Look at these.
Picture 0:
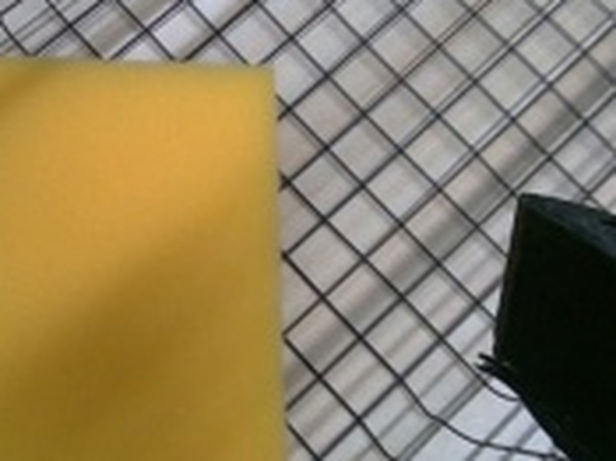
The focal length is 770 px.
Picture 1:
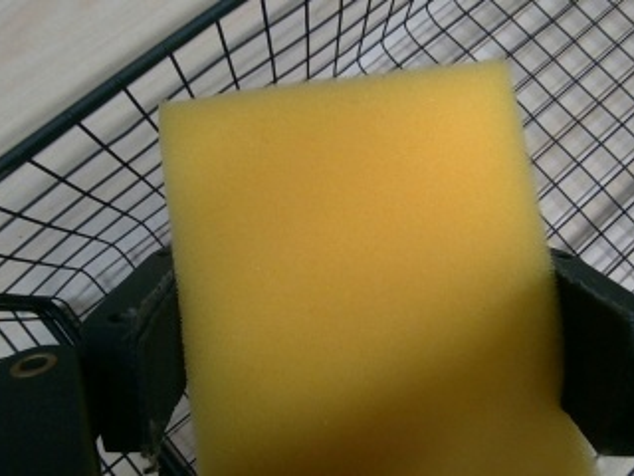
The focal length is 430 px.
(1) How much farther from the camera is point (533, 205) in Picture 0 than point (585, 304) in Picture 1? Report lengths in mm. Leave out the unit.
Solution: 24
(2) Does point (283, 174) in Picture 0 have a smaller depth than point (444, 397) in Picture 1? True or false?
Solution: false
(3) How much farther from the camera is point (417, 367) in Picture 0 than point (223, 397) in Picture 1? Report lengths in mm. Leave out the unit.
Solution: 113
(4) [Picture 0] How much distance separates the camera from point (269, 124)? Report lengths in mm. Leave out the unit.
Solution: 152
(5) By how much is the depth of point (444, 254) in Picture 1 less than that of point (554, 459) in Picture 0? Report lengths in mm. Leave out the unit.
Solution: 115
